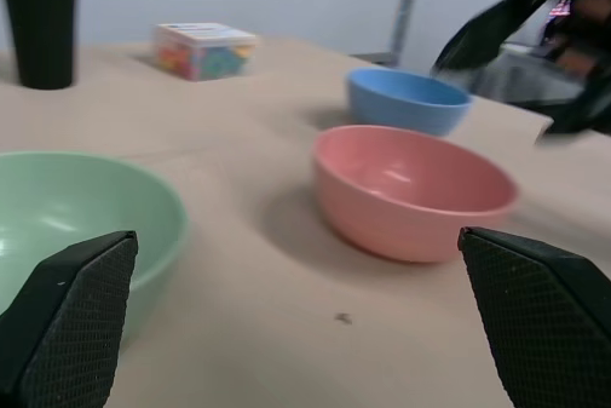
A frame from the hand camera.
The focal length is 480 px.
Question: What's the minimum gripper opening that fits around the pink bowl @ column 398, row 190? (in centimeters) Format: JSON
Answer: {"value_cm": 11.3}

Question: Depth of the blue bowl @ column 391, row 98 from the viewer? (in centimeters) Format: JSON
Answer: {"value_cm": 44.7}

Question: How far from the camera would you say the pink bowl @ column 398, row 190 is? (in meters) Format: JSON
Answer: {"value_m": 0.371}

